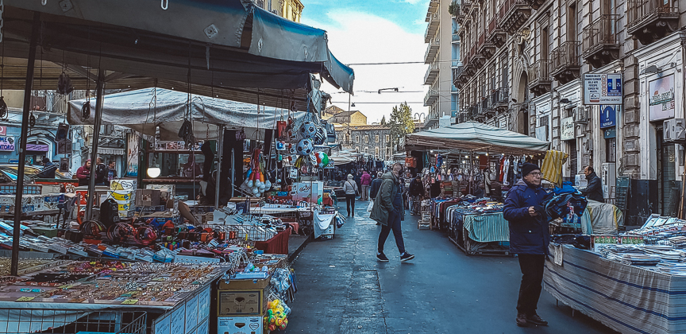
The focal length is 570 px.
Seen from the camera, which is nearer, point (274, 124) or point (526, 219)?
point (526, 219)

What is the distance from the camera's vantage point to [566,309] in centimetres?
681

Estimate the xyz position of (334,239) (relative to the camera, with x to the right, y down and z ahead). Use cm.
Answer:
(-19, 178, 1410)

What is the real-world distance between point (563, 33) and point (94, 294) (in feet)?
67.5

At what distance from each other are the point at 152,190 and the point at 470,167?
1559 centimetres

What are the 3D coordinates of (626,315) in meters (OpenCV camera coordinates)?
(2.68, 1.40, 5.26)

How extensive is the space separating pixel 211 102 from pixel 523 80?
72.0 ft

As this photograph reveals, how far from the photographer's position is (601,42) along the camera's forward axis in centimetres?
1658

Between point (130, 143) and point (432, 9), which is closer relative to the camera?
point (130, 143)

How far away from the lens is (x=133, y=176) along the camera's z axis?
20.3 metres

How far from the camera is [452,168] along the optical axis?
27.8 m

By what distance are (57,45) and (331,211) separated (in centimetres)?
1025

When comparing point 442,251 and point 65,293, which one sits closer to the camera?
point 65,293

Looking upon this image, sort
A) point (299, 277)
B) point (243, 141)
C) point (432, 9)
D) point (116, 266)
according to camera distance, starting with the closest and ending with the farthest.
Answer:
1. point (116, 266)
2. point (299, 277)
3. point (243, 141)
4. point (432, 9)

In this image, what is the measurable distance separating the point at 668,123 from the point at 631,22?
11.8 feet

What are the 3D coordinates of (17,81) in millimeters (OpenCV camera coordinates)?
(-4520, -1199, 8257)

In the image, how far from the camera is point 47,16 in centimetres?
528

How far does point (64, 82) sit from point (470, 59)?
34.7 m

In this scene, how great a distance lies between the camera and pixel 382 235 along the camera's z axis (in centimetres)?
1059

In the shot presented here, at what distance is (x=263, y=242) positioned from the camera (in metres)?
7.97

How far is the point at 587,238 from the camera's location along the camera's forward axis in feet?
21.1

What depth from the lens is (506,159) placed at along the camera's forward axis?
17810 millimetres

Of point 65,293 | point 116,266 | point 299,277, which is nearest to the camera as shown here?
point 65,293
